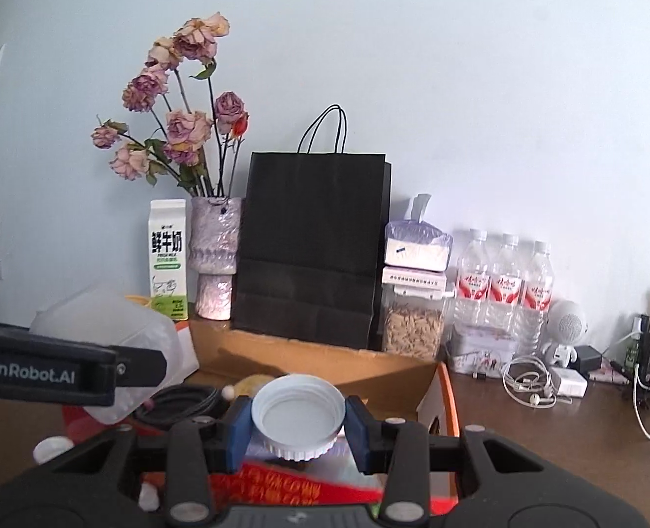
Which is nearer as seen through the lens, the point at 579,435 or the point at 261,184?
the point at 579,435

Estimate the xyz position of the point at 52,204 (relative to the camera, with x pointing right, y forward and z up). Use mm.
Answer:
(-902, 976, 239)

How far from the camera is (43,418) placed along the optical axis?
11.27 inches

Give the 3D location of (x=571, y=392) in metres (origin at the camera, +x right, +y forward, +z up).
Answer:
(0.396, 0.458, -0.184)

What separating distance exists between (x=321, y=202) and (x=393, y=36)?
39.2cm

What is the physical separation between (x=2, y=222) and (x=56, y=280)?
52.8 centimetres

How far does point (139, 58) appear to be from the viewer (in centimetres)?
82.0

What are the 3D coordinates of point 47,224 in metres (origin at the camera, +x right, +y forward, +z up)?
(-0.942, 0.996, 0.175)

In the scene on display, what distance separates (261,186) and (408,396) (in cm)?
43.4

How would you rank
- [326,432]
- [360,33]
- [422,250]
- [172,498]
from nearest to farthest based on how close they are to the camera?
1. [172,498]
2. [326,432]
3. [422,250]
4. [360,33]

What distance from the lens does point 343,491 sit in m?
0.186

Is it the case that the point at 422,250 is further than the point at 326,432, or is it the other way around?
the point at 422,250

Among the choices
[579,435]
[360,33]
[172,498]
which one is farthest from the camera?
[360,33]

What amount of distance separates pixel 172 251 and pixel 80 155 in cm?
62.6

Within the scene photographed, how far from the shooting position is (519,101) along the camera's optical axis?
22.84 inches

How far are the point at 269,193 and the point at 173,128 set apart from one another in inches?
8.17

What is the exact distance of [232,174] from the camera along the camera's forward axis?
73.4 cm

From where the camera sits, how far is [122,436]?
0.073 metres

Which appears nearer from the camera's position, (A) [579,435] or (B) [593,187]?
(A) [579,435]

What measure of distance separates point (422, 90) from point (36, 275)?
1.353 meters

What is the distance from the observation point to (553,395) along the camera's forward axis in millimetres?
462

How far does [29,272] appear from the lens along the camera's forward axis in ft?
3.487

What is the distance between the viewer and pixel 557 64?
0.544m
